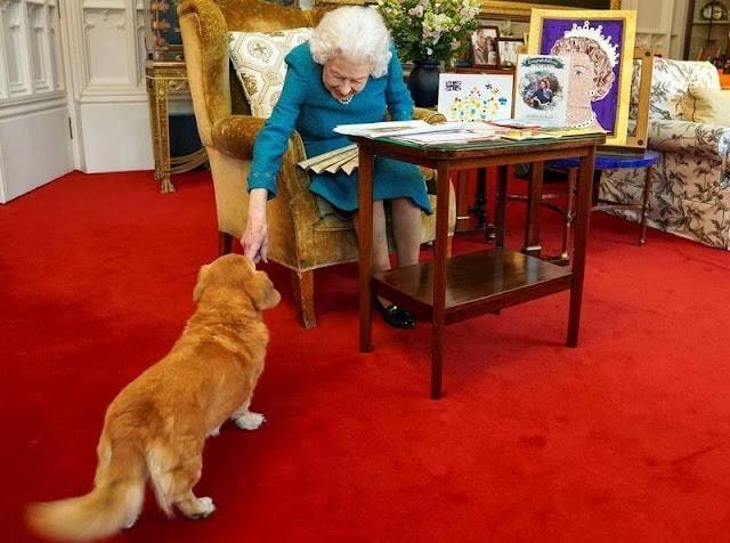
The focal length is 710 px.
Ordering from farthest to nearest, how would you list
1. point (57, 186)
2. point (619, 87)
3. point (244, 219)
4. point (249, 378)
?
1. point (57, 186)
2. point (619, 87)
3. point (244, 219)
4. point (249, 378)

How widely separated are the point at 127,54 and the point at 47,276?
260cm

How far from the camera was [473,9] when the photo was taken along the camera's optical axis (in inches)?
118

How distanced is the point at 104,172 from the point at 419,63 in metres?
2.70

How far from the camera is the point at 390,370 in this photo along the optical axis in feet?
6.50

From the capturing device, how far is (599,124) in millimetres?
3086

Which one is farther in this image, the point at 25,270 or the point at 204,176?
the point at 204,176

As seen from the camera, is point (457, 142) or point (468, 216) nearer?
point (457, 142)

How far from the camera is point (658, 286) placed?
2.71m

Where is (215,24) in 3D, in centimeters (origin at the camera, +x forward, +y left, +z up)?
(248, 52, 86)

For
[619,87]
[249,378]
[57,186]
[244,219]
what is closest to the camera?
[249,378]

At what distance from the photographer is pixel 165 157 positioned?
4234 millimetres

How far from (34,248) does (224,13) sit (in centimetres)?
131

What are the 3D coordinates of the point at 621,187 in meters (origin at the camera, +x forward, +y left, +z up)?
(3.83, -1.38, 0.45)

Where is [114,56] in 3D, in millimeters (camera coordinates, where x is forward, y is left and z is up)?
(4781, 1683, 1446)

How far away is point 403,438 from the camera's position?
64.2 inches

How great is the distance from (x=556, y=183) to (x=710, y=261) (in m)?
1.92

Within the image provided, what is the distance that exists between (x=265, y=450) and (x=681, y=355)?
1275mm

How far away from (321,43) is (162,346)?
996 millimetres

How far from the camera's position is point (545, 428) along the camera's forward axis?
1.68 m

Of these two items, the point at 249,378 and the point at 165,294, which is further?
the point at 165,294

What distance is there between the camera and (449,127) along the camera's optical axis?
186 cm

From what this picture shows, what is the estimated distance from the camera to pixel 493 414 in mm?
1747
